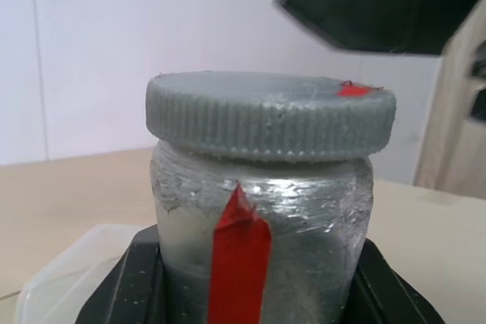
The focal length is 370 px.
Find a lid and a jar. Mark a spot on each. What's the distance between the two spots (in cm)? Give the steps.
Lid: pixel (269, 113), depth ≈ 5.5 cm
Jar: pixel (257, 266), depth ≈ 6.1 cm
Difference across the image ≈ 2.4 cm
Depth difference = 6.1 - 5.5 = 0.6 cm
Total distance = √(difference across the image² + depth difference²) = √(2.4² + 0.6²) = 2.5 cm
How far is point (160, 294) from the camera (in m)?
0.07
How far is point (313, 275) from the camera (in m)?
0.06
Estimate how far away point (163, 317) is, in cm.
7.0
